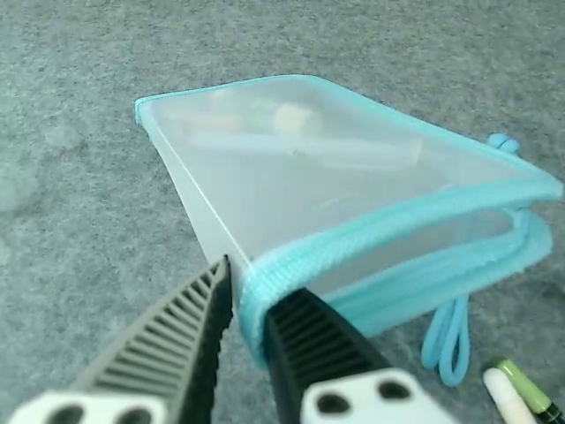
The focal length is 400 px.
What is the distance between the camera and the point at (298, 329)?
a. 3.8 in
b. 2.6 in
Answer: a
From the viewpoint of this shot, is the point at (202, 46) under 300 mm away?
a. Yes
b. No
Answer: b
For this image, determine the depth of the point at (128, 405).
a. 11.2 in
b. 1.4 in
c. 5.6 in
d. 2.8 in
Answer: d
